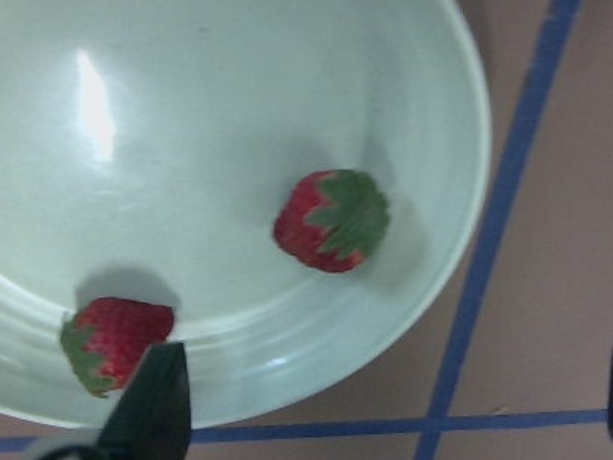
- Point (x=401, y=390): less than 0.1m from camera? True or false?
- false
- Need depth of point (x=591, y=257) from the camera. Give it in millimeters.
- Close to 267mm.
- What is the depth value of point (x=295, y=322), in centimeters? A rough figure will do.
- Somewhere near 25cm.
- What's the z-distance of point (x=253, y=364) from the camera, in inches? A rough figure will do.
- It's about 10in away.
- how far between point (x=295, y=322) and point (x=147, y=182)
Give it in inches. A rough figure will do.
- Just about 3in.
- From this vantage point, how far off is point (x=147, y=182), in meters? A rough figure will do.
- Depth: 0.22m.
